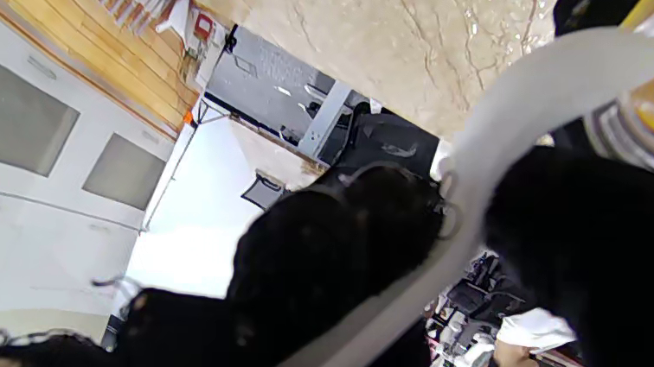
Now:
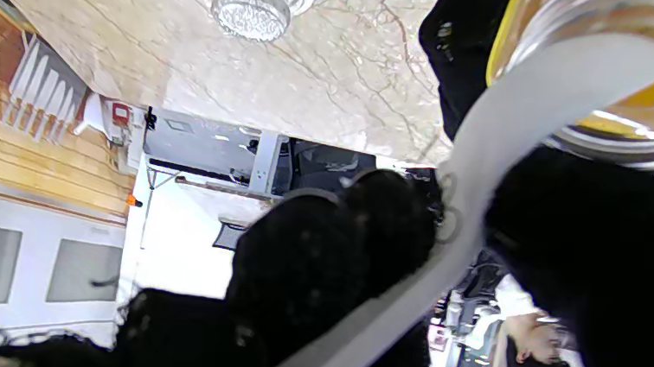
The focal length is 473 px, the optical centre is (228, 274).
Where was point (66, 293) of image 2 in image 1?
[103, 187]
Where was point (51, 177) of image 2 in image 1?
[121, 67]
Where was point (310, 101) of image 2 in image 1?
[404, 62]
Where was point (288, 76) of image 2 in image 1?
[393, 27]
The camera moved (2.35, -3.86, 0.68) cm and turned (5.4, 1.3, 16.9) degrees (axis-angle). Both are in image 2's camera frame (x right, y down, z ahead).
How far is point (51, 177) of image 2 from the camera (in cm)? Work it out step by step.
Same point in image 1: (121, 67)
Lens distortion: small
Corrected for the turn = (121, 67) rotated by (-5.4, -1.3, -16.9) degrees = (66, 156)
Parallax in y = 156 - 177 = -21 px
Pixels from centre = 156 - 274 = -118 px
Depth = (focal length * move down - pixels from centre * move ahead) / parallax = (473 * (-3.86) - (-118) * 0.68) / (-21) = (-1825.78 - (-80.24)) / (-21) = -1745.54 / (-21) = 83.1 cm
